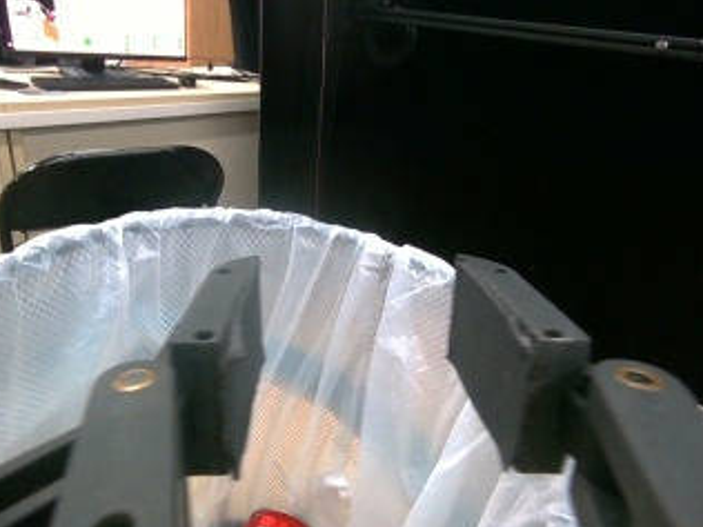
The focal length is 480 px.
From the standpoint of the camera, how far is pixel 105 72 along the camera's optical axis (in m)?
1.647

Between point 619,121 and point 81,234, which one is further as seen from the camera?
point 619,121

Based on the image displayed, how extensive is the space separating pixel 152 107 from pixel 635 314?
147.8 centimetres

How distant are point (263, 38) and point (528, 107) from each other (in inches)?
29.59

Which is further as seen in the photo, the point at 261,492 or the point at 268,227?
the point at 261,492

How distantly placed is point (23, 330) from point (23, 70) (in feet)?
5.649

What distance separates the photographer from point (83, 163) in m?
0.814

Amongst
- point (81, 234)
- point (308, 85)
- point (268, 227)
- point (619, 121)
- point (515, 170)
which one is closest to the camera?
point (81, 234)

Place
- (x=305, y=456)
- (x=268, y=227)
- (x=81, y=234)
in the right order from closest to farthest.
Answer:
(x=81, y=234) → (x=268, y=227) → (x=305, y=456)

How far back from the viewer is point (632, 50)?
1.118 metres

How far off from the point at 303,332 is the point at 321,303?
0.075 feet

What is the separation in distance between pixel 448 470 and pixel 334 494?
0.488 feet

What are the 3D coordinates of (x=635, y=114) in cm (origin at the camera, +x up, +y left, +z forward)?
(34.7, -65.6, 117.4)

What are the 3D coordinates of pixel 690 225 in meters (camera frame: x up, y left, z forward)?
(0.086, -0.773, 1.165)

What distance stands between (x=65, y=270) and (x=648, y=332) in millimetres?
1382

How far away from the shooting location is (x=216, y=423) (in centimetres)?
7.2

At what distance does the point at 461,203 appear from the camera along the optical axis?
1475mm

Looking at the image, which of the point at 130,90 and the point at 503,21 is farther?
the point at 130,90

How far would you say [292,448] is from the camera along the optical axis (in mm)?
328

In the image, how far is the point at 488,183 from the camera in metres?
1.413

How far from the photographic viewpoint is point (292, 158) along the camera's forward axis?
1600 millimetres

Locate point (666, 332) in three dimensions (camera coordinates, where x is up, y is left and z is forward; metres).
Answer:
(-0.170, -0.769, 1.244)

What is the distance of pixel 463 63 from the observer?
1.368 metres
